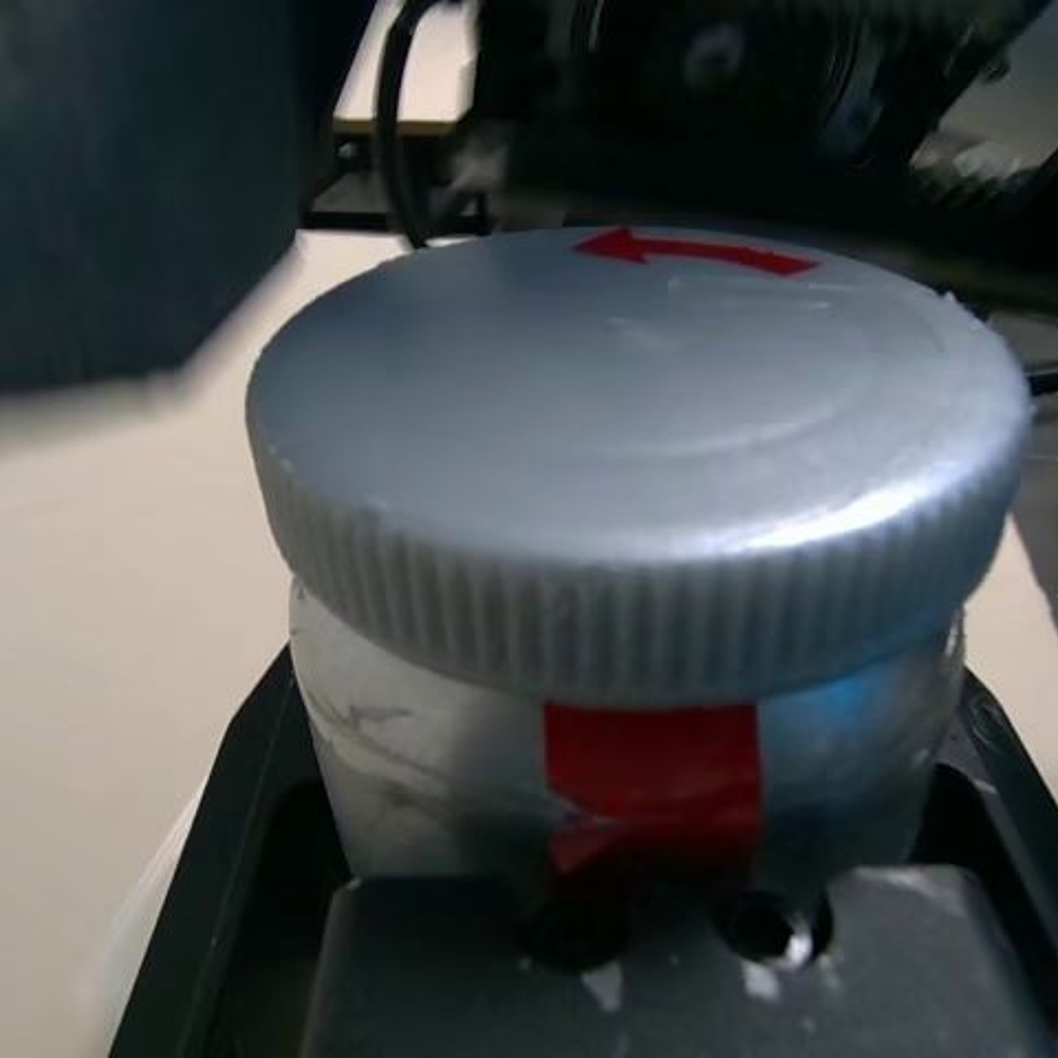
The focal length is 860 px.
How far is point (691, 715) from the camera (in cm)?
6.2
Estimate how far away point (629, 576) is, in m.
0.054
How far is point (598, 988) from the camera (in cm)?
5.5
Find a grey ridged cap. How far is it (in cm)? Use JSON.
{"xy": [638, 468], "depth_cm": 6.0}
